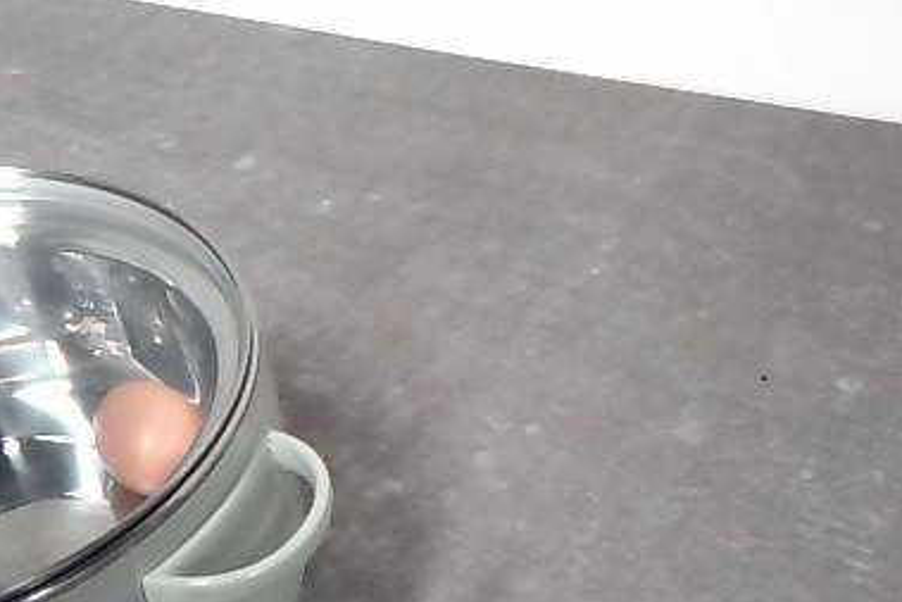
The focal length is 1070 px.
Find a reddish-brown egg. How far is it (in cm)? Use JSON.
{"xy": [153, 431], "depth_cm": 42.4}
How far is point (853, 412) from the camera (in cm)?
51.6
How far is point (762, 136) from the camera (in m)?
0.706
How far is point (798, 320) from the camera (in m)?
0.569
